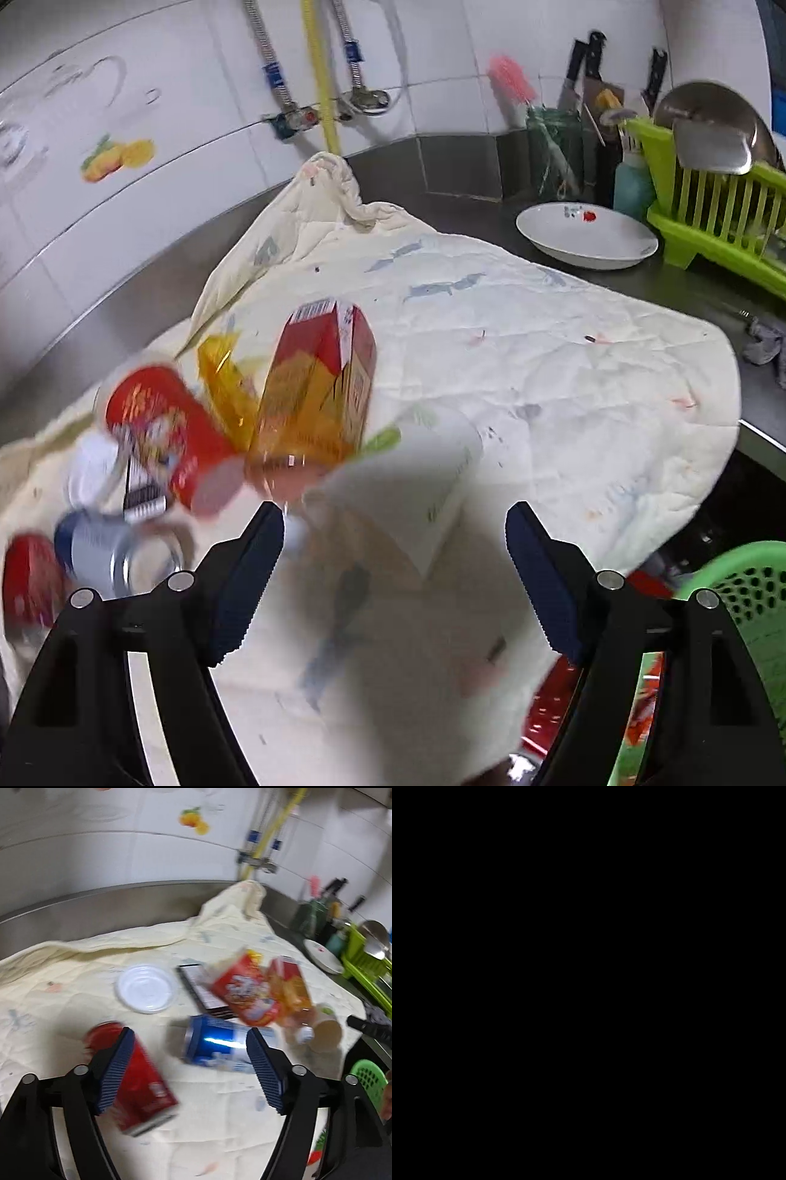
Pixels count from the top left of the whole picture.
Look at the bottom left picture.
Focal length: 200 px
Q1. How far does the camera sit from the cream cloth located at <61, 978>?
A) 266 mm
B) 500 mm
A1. A

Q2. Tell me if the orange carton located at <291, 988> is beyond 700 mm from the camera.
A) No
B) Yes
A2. A

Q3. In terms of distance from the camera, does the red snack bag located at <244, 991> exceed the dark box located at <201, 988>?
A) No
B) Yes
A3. A

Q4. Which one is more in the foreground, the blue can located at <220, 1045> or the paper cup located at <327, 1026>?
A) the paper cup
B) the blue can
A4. B

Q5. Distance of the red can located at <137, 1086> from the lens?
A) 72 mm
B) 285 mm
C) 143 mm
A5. C

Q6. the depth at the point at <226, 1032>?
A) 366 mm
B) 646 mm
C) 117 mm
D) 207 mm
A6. D

